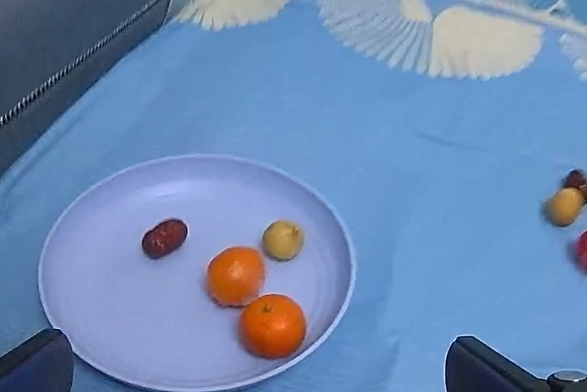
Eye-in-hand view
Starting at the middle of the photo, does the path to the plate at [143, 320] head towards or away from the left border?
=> towards
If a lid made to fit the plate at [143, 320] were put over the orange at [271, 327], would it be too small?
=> no
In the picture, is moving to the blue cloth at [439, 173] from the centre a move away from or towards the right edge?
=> towards
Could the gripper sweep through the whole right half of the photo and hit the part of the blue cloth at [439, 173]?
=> yes
